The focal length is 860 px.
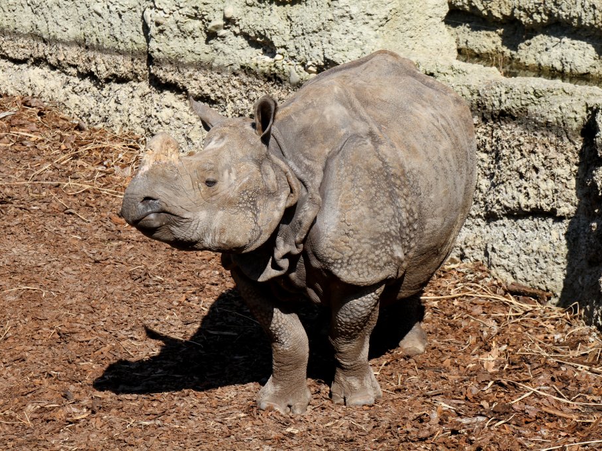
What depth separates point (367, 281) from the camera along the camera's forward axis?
440 centimetres

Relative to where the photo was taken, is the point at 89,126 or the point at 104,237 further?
the point at 89,126

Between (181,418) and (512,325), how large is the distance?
8.32 ft

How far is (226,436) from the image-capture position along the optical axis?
4.86 metres

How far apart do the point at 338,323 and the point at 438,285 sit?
2.23m

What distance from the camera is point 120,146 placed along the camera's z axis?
8.16 meters

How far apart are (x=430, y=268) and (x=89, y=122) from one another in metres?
4.66

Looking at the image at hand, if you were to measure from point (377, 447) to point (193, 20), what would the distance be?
4265 mm

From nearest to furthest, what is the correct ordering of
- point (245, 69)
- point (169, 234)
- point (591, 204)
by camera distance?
point (169, 234) → point (591, 204) → point (245, 69)

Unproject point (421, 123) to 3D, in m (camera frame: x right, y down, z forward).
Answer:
(0.66, -0.56, 4.71)

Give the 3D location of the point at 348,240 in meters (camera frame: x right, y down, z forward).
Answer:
(0.23, 0.07, 4.27)

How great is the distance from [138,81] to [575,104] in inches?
160

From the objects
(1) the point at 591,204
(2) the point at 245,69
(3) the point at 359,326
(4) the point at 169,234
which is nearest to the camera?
(4) the point at 169,234

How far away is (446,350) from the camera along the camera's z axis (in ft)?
19.2

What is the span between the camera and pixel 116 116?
8.34 m

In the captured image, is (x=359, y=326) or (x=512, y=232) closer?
(x=359, y=326)

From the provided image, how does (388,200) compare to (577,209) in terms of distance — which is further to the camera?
(577,209)

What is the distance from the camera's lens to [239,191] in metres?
3.99

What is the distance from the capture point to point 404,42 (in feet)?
22.3

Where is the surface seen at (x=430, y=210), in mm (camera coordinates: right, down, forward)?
(708, -81, 4678)

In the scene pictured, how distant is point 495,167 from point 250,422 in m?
2.82

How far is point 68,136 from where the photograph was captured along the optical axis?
27.1ft

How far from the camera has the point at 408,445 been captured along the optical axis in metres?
4.80
